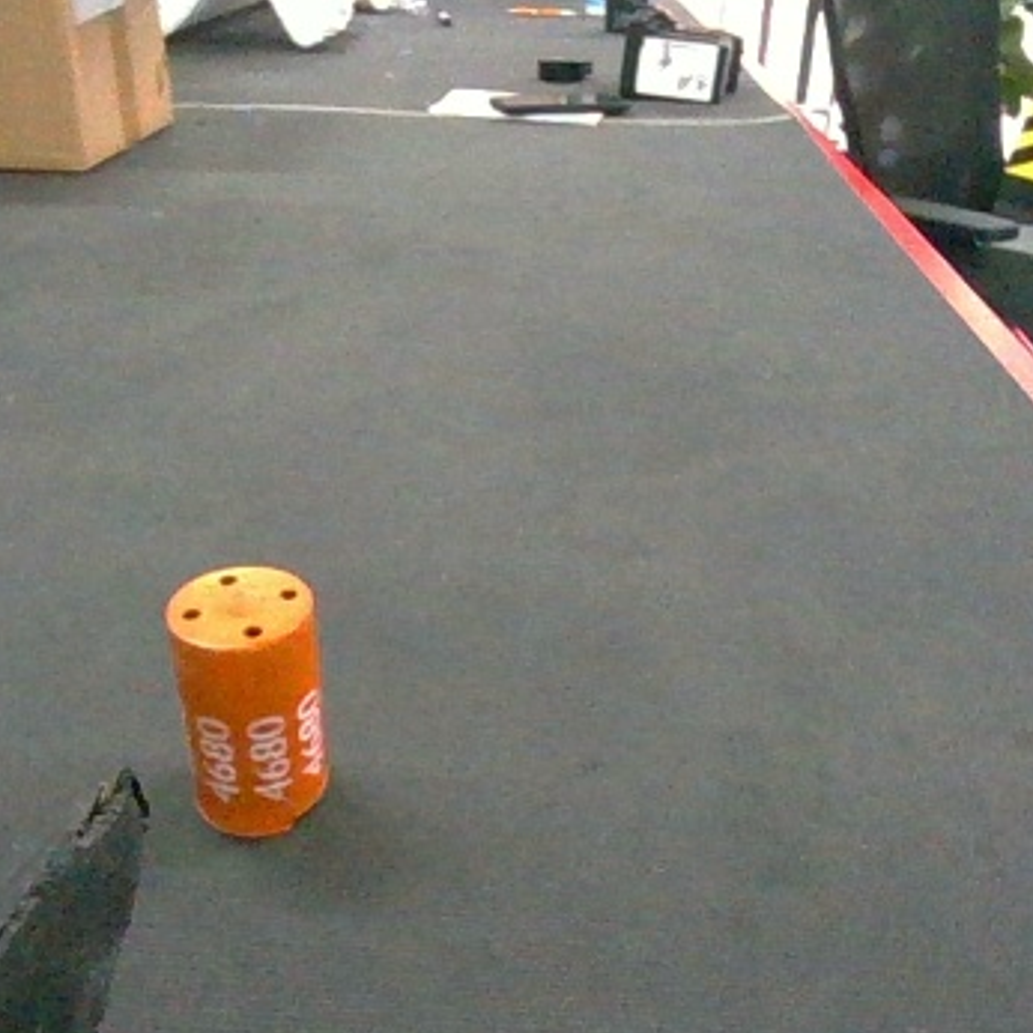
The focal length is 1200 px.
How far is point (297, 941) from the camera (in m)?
0.359
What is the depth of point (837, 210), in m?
1.101
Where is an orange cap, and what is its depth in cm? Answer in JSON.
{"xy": [252, 697], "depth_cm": 36.3}
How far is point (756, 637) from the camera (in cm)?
50.2
